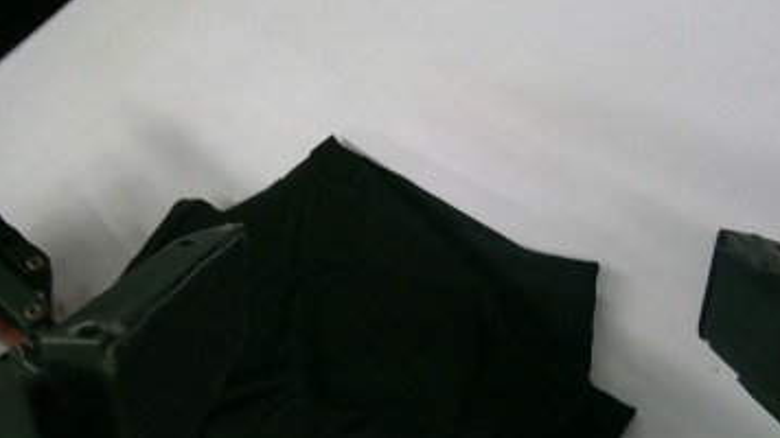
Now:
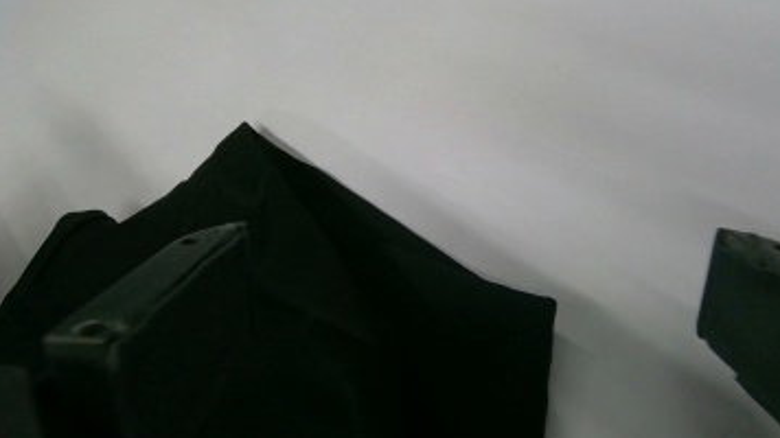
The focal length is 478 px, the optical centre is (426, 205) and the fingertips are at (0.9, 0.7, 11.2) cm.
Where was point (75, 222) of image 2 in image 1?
[188, 207]
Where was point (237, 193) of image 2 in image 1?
[335, 188]
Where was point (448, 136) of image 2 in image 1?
[505, 152]
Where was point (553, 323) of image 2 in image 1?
[595, 281]
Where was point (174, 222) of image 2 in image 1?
[280, 210]
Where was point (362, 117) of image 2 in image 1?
[432, 135]
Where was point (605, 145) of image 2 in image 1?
[630, 162]
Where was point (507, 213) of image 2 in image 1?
[555, 208]
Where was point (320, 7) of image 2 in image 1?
[393, 50]
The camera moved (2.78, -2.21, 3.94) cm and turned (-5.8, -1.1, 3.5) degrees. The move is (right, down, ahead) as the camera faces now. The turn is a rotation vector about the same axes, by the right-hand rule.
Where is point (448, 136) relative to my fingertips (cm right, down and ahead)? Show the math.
In image 1: (505, 152)
Lens distortion: small
With the camera's turn undone = (505, 152) rotated by (5.8, 1.1, -3.5) degrees = (511, 97)
Disparity in x = 511 - 448 = 63 px
Pixels from centre = 511 - 426 = 85 px
Depth = (focal length * move right - pixels from centre * move ahead) / disparity = (478 * 2.78 - 85 * 3.94) / 63 = (1328.84 - 334.9) / 63 = 993.94 / 63 = 15.8 cm
Right of the camera = (x - centre x) * depth / focal length = (448 - 426) * 15.8 / 478 = 0.7 cm
Down from the camera = (y - centre y) * depth / focal length = (136 - 205) * 15.8 / 478 = -2.3 cm
Offset = (right, down, depth) - fingertips = (0.7, -2.3, 15.8) - (0.9, 0.7, 11.2) = (-0.2, -3.0, 4.6) cm
Between the fingers? no
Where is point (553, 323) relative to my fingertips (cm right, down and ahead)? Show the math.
In image 1: (595, 281)
Lens distortion: small
With the camera's turn undone = (595, 281) rotated by (5.8, 1.1, -3.5) degrees = (607, 222)
Disparity in y = 222 - 323 = -101 px
Pixels from centre = 222 - 205 = 17 px
Depth = (focal length * move down - pixels from centre * move ahead) / disparity = (478 * (-2.21) - 17 * 3.94) / (-101) = (-1056.38 - 66.98) / (-101) = -1123.36 / (-101) = 11.1 cm
Right of the camera = (x - centre x) * depth / focal length = (553 - 426) * 11.1 / 478 = 2.9 cm
Down from the camera = (y - centre y) * depth / focal length = (323 - 205) * 11.1 / 478 = 2.7 cm
Offset = (right, down, depth) - fingertips = (2.9, 2.7, 11.1) - (0.9, 0.7, 11.2) = (2.0, 2.0, -0.1) cm
Between the fingers? no
